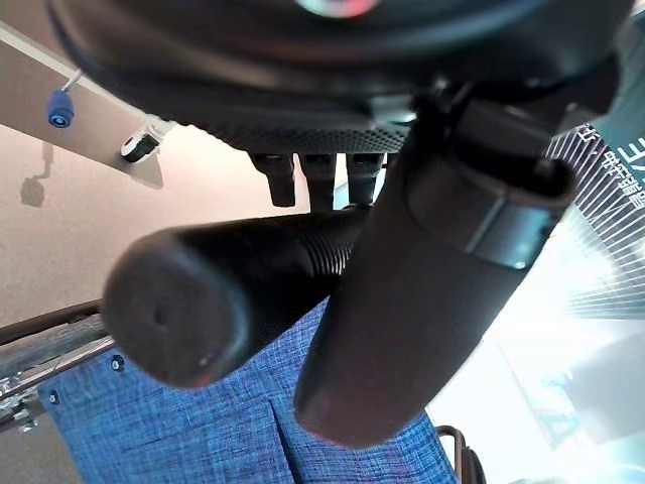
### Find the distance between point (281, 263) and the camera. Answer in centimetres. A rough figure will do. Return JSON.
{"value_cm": 6}

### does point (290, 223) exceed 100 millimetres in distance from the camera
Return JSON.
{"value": false}

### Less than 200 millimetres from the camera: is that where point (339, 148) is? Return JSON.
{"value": true}

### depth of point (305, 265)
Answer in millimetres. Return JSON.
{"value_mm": 68}

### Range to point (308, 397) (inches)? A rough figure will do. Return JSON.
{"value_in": 3}

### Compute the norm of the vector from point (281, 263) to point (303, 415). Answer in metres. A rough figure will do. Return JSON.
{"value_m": 0.04}

